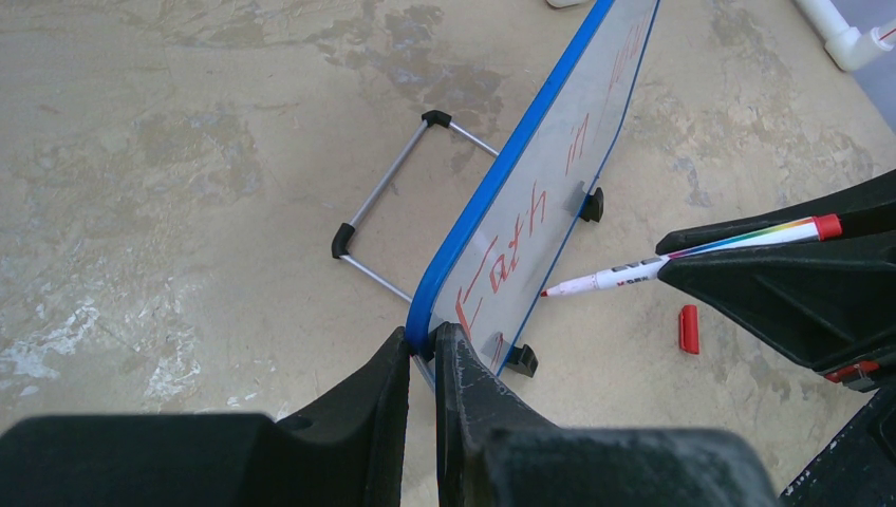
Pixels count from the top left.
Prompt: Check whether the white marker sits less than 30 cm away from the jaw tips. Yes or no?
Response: yes

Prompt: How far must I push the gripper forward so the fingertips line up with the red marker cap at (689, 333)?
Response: 12.6 cm

